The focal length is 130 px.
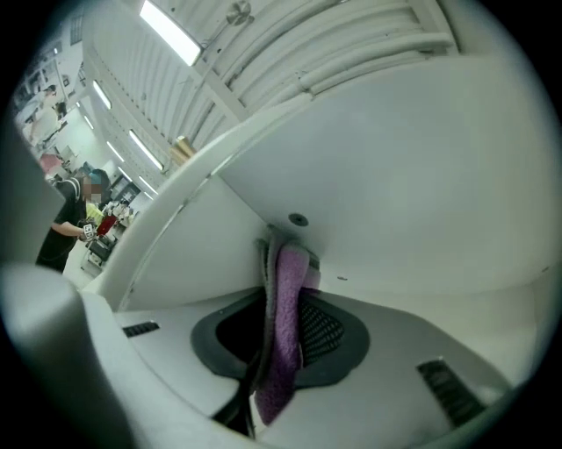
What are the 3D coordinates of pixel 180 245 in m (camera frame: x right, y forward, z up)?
(-0.058, 0.065, -0.014)

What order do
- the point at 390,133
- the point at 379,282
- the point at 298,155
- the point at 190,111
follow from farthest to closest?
the point at 190,111
the point at 379,282
the point at 298,155
the point at 390,133

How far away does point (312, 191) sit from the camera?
0.243 ft

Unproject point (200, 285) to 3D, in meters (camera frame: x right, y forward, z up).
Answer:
(-0.050, 0.071, -0.040)

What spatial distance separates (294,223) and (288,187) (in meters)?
0.04

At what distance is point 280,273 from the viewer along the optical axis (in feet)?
0.31

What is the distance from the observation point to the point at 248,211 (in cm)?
10.4

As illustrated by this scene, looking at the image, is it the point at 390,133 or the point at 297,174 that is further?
the point at 297,174

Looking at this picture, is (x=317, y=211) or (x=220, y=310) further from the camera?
(x=317, y=211)

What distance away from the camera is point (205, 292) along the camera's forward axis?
72mm

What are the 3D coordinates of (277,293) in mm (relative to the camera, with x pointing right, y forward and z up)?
(-3, 89, -51)

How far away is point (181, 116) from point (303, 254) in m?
2.65

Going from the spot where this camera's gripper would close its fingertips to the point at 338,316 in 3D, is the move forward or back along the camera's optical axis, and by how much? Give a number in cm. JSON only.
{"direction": "back", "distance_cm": 5.0}

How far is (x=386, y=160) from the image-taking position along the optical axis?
0.145ft

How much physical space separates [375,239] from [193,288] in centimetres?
12.6

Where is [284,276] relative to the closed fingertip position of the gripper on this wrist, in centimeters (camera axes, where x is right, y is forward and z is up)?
(0.9, -1.3, 1.3)

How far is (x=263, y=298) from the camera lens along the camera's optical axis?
0.09 metres

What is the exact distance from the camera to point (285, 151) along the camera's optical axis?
0.06m

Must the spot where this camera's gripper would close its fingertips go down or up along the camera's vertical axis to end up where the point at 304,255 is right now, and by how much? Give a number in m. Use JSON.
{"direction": "up", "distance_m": 0.026}

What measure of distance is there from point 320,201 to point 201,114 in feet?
7.28

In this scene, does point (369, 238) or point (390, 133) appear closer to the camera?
point (390, 133)

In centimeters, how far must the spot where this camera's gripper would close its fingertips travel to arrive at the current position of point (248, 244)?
4.0

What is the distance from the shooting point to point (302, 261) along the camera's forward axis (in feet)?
0.33

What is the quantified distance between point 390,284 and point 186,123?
268.3cm

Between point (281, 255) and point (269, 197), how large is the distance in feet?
0.14

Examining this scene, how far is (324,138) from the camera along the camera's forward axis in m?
0.05

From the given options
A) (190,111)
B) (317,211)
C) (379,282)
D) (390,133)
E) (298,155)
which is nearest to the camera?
(390,133)
